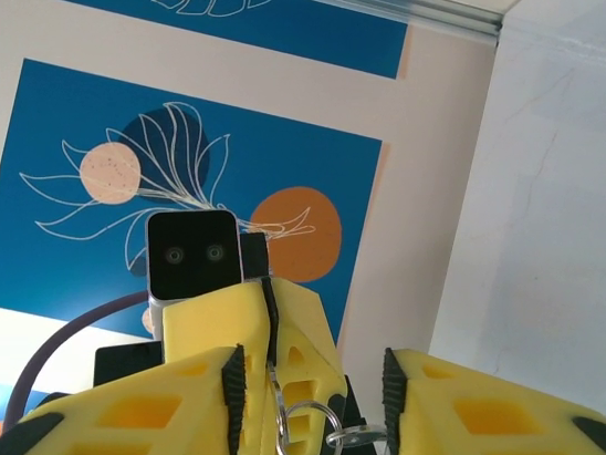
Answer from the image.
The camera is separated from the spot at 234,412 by 3.4 in.
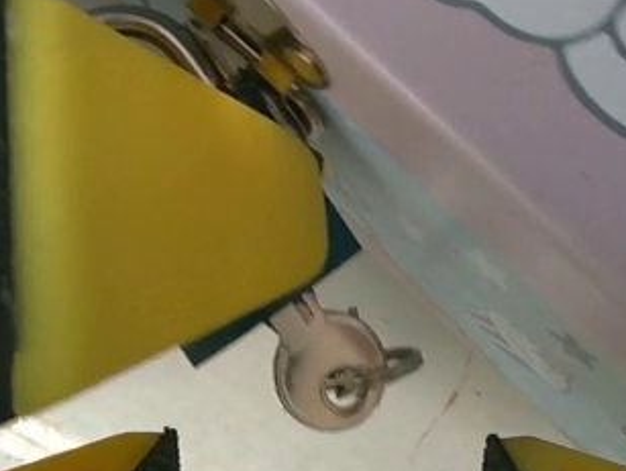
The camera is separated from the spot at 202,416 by 6.9 in.
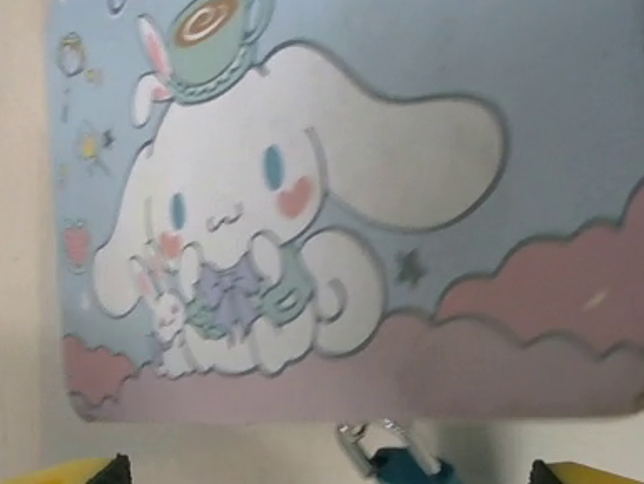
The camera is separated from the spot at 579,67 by 3.1 in.
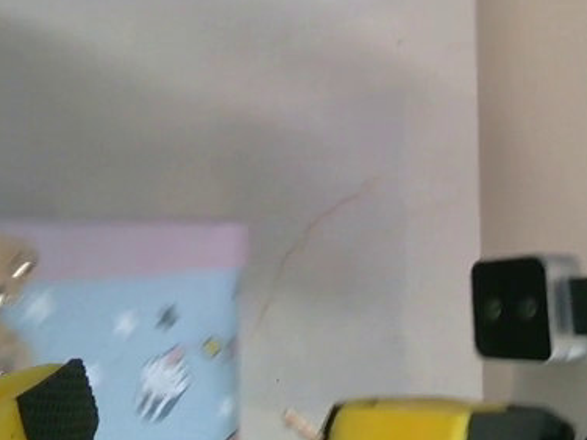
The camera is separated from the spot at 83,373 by 4.0 in.
